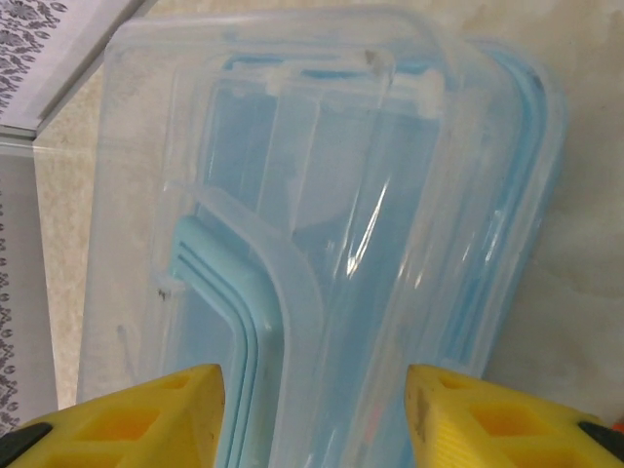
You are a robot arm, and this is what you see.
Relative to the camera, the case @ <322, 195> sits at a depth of 22.9 cm.
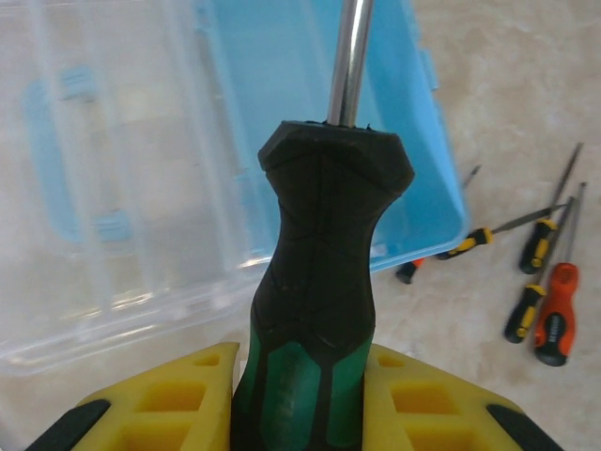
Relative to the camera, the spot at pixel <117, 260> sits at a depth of 27.4 cm.
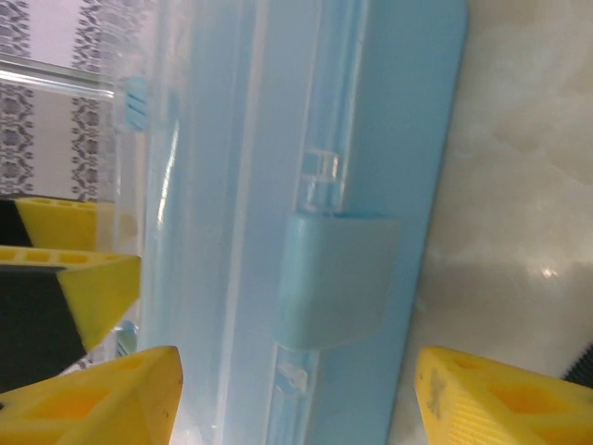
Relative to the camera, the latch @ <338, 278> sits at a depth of 13.6 cm.
